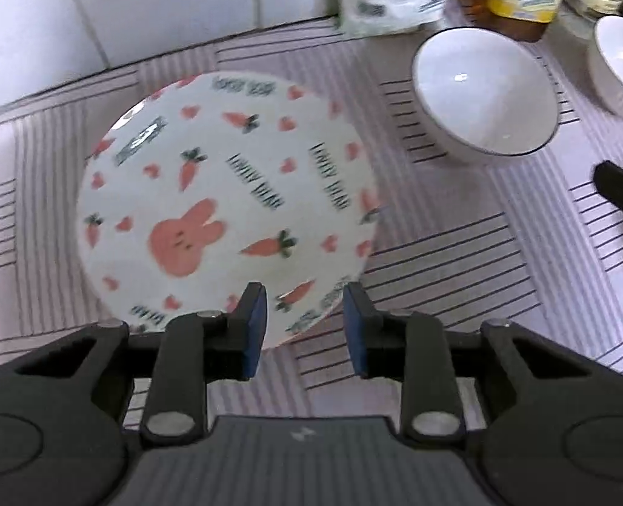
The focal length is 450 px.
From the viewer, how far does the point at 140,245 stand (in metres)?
0.295

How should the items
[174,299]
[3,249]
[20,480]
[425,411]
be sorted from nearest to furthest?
[20,480] < [425,411] < [174,299] < [3,249]

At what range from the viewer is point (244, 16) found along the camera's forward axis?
14.59 inches

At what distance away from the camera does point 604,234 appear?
33.1cm

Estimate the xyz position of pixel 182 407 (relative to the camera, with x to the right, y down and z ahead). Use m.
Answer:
(-0.020, 0.025, 0.068)

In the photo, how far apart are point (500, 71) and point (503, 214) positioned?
4.68 inches

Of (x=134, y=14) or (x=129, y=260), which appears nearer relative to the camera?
(x=129, y=260)

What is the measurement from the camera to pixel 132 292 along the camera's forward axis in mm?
275

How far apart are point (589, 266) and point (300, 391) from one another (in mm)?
248

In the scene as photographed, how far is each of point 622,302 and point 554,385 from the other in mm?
328

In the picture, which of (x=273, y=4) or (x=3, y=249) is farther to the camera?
(x=273, y=4)

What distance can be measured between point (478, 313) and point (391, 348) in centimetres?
23.6

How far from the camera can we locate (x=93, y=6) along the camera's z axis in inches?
11.90

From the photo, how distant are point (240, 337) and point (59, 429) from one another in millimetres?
49

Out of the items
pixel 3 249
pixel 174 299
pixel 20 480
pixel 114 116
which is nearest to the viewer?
pixel 20 480

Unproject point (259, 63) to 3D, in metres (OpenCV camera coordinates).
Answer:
(-0.046, -0.165, 0.371)

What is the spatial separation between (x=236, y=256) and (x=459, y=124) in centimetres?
21.2

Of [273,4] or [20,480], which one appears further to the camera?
[273,4]

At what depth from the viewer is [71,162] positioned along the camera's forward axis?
0.339 metres

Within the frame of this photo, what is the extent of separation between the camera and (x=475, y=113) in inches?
14.01

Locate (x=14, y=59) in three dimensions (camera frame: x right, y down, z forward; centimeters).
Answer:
(-26.9, -16.6, 31.5)

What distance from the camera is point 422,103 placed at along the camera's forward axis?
0.294m

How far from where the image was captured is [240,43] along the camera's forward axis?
375 mm
